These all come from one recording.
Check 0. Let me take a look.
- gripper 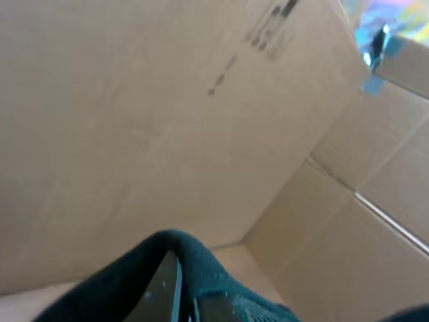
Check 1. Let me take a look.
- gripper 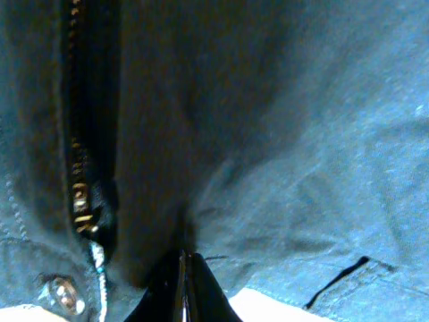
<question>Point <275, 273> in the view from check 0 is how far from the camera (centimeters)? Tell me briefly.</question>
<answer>Depth: 106.3 cm.</answer>
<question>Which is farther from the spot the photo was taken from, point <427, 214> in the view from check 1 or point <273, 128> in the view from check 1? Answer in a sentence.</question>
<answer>The more distant is point <427, 214> in the view from check 1.</answer>
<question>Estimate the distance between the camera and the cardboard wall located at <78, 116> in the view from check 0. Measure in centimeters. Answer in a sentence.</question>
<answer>Its depth is about 35.5 cm.</answer>
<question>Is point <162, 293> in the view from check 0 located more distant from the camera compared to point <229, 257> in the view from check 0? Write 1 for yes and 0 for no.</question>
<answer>0</answer>
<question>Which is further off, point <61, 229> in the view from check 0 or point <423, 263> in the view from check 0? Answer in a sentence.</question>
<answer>The farther one is point <423, 263> in the view from check 0.</answer>
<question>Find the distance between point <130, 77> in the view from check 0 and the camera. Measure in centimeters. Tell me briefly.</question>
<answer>Maybe 36.3 cm.</answer>
